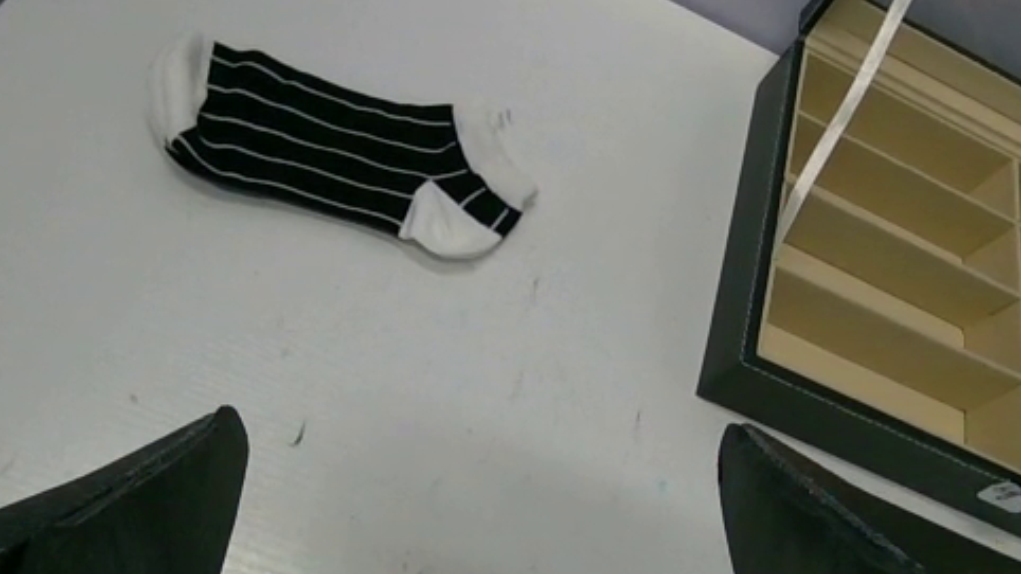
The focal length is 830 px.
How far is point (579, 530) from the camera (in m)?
0.384
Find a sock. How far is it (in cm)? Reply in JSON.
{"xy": [424, 174], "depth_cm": 43.0}
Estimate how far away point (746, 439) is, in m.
0.136
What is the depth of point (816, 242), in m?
0.491
